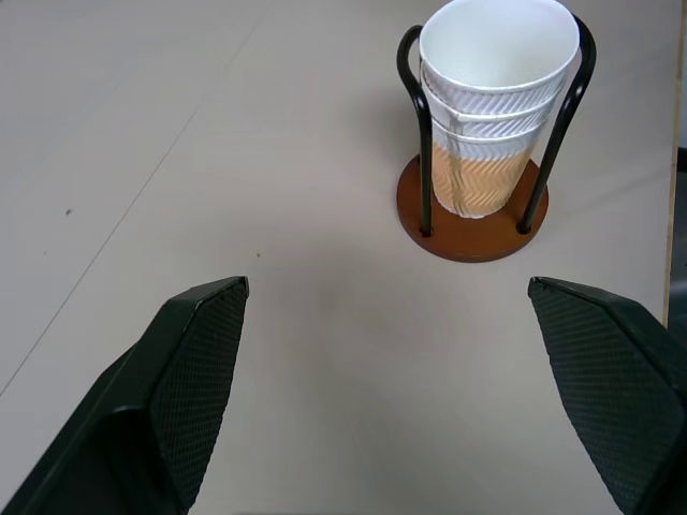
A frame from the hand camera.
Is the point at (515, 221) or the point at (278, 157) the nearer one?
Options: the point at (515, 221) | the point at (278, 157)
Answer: the point at (515, 221)
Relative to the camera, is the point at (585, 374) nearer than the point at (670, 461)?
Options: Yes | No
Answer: No
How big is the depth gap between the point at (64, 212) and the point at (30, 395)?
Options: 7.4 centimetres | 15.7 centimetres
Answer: 7.4 centimetres
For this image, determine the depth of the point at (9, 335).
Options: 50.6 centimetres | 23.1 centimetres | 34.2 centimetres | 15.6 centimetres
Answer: 34.2 centimetres
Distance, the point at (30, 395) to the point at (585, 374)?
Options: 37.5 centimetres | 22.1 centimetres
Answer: 37.5 centimetres
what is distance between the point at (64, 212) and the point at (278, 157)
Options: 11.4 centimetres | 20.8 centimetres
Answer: 20.8 centimetres
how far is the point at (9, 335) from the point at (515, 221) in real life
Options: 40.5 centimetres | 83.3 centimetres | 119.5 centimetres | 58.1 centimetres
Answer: 40.5 centimetres
